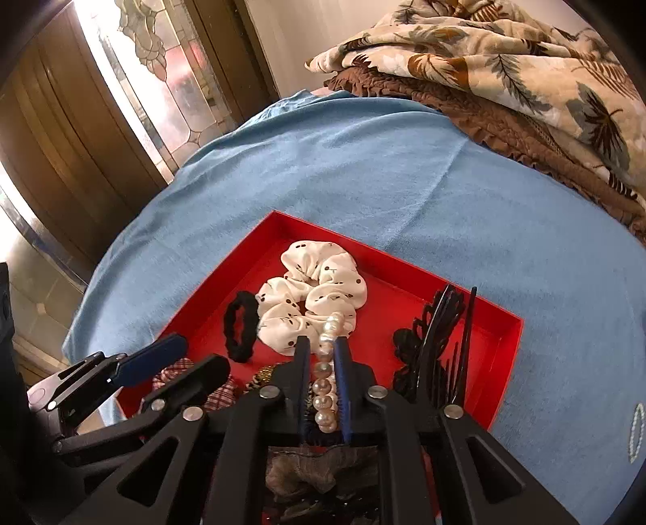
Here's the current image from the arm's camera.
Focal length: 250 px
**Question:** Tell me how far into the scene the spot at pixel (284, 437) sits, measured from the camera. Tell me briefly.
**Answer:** About 6.4 cm from the camera.

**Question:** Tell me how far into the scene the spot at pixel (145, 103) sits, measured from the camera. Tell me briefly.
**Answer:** About 49.7 cm from the camera.

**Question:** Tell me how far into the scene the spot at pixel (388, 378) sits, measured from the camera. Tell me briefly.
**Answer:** About 16.0 cm from the camera.

